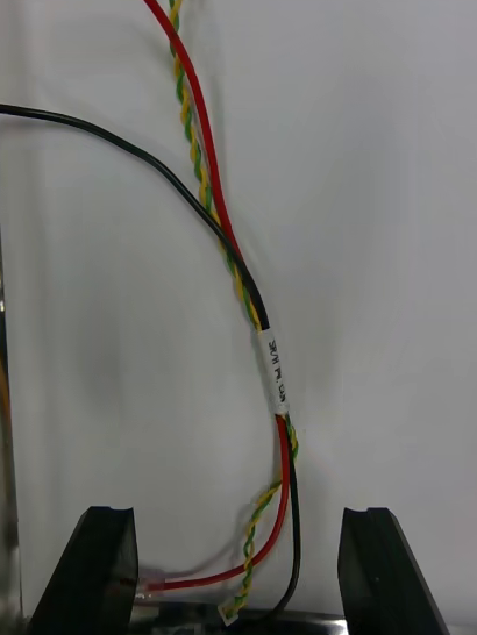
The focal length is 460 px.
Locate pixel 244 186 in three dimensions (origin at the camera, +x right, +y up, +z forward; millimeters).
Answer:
(2, 31, 109)

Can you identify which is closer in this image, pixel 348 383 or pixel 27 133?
pixel 27 133

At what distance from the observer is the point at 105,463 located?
5.29 inches

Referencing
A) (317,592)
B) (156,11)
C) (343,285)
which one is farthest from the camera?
(317,592)

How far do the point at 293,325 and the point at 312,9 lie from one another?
7.3 cm

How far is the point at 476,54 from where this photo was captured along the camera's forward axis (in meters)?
0.10

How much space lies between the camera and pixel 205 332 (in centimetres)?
12.1

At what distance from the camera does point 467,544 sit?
5.68 inches

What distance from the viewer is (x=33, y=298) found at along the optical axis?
118mm

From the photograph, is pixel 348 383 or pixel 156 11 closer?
pixel 156 11

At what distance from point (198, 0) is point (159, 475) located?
12.2 cm

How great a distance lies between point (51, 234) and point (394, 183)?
3.33 inches

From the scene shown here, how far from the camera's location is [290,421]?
0.13 meters

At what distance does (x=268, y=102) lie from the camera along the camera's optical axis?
0.10 m

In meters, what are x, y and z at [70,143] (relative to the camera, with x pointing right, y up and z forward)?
(-0.039, 0.041, 0.105)

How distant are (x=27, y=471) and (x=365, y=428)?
0.323 feet

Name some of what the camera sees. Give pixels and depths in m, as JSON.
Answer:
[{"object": "white tag", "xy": [273, 375], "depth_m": 0.125}]

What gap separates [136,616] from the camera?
151 millimetres
